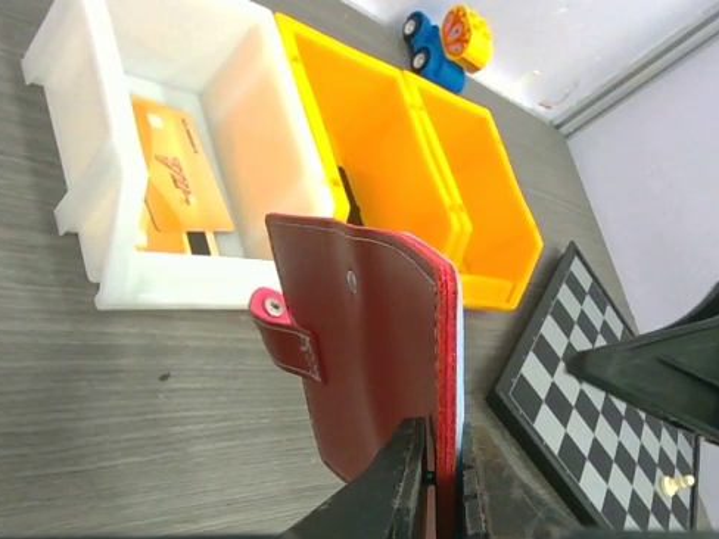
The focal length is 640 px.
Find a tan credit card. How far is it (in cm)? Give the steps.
Pixel: (187, 206)
Edge pixels: (148, 100), (195, 230)
Apparent size = sqrt((195 - 148)**2 + (230 - 100)**2) = 138 px
Actual size ~ 8.7 cm
Distance = focal length * actual size / apparent size = 640 * 8.7 / 138 = 40.3 cm
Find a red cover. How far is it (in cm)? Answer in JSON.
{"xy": [361, 324], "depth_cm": 16.2}
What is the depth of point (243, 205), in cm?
40.2
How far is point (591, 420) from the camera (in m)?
0.62
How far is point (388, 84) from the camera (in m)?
0.48
